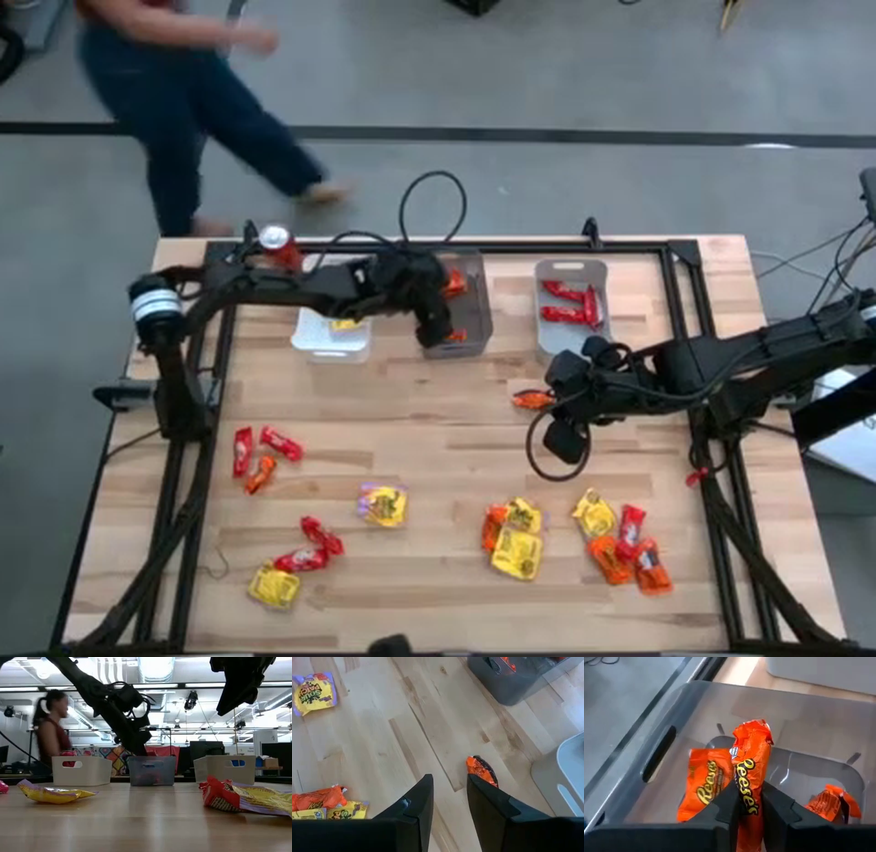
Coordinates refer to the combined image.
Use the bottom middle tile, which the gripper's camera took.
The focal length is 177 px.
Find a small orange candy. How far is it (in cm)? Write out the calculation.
Location: (481, 769)
Endpoints: (466, 761), (495, 775)
Span in pixels = √((495 − 466)² + (775 − 761)²) = 32 px
Actual span ≈ 4.6 cm
Distance = focal length × actual span / span in pixels = 177 × 4.6 / 32 = 25.4 cm
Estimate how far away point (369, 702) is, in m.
0.306
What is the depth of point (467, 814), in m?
0.251
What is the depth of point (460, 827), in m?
0.247
